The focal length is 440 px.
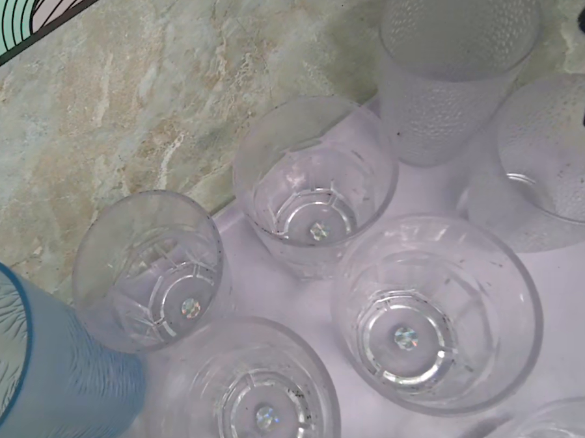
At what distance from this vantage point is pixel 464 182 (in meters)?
0.322

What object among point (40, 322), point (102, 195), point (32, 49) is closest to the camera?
point (40, 322)

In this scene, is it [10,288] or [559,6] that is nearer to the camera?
[10,288]

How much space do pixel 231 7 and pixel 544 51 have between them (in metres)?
0.256

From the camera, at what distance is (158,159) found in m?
0.357

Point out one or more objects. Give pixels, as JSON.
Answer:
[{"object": "clear glasses", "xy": [248, 416]}]

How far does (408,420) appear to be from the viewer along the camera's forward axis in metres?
0.266

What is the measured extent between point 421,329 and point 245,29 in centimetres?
28.1

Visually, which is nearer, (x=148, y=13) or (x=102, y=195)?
(x=102, y=195)

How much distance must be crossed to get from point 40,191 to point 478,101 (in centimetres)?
33.5

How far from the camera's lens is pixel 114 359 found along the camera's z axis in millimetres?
234

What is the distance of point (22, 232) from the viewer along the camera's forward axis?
1.120 ft

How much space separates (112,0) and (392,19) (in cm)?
31.8

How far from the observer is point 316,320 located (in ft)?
0.959

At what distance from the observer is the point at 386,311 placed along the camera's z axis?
0.957 feet

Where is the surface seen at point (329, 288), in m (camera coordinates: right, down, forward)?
(0.022, 0.044, 0.299)

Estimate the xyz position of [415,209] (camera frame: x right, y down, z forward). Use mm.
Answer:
(81, -5, 320)

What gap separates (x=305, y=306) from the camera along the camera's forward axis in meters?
0.297
